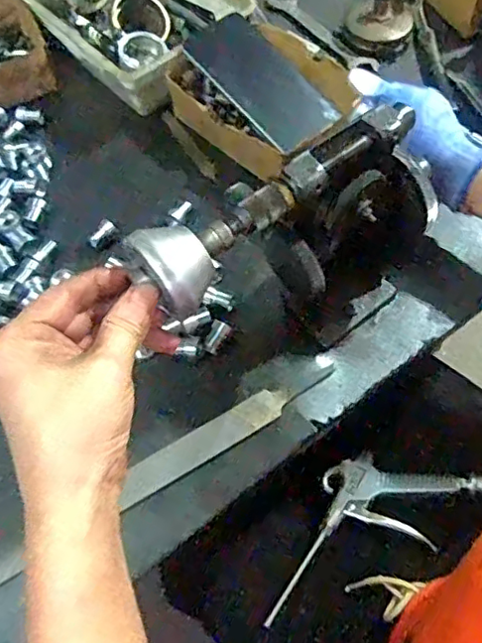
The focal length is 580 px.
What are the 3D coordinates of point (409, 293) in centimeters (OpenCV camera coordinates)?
(14.5, -2.5, 49.0)

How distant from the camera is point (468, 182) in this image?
438mm

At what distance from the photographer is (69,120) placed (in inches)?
23.59

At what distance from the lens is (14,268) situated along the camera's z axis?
0.503m

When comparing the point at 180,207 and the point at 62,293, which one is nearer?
the point at 62,293

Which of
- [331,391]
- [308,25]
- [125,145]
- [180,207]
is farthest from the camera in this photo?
[308,25]

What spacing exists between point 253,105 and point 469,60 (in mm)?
267

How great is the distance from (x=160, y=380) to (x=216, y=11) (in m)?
0.433

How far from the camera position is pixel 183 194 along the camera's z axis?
1.771ft

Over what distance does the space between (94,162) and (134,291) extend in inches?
12.33

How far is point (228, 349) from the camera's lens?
0.464 metres

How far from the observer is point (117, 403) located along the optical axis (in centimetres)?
27.6

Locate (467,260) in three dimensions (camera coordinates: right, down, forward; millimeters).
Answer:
(206, -56, 510)

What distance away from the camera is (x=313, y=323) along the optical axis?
47.8 centimetres

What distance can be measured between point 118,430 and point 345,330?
25.1 centimetres

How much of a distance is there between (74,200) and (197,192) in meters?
0.112

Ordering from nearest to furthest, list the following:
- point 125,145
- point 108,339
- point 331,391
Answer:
point 108,339, point 331,391, point 125,145

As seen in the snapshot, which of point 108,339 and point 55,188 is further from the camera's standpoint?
point 55,188

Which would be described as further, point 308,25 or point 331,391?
point 308,25

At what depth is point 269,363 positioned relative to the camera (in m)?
0.462

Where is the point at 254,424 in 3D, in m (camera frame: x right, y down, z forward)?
(0.011, 0.075, 0.440)

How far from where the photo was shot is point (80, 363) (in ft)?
0.902

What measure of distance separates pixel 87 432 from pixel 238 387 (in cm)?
19.7
